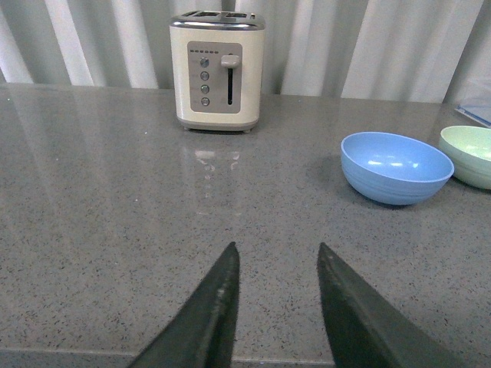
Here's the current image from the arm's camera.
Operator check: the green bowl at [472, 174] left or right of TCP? right
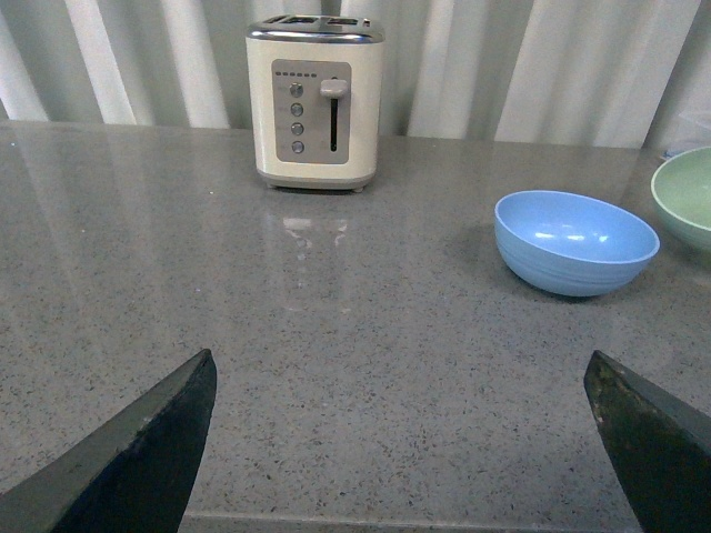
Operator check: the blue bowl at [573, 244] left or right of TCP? right
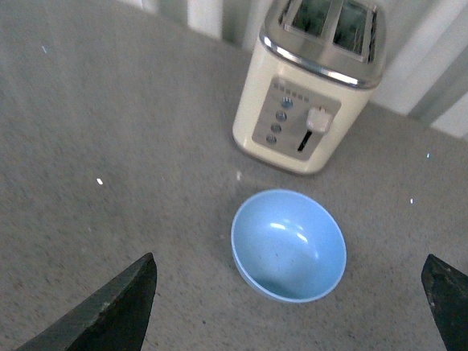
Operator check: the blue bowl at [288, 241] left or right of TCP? right
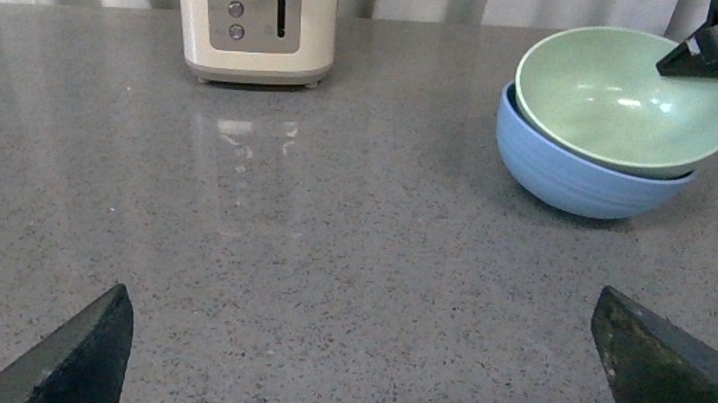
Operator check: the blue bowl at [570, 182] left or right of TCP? right
